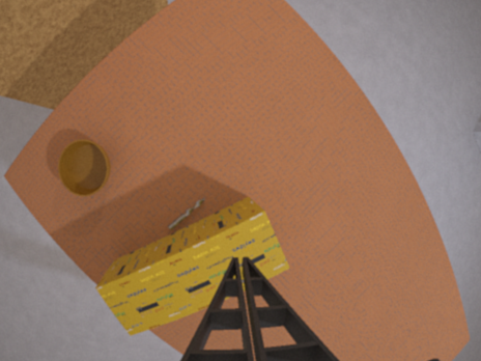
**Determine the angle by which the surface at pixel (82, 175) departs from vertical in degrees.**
90

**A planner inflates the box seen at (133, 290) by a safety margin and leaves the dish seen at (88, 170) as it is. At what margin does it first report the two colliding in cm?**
9.9

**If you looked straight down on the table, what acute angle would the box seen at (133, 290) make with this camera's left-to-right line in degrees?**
25

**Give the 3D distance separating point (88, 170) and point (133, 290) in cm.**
17.4

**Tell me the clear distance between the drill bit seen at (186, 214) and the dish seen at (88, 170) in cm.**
10.3

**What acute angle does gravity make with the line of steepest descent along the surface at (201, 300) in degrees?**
90

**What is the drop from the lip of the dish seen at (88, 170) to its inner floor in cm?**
2.5

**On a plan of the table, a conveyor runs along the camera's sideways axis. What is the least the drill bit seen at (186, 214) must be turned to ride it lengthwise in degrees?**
40

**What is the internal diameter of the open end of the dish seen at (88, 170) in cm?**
7.1

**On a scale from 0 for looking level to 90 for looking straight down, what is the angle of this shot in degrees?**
78

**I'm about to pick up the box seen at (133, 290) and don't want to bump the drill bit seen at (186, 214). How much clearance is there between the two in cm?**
0.6

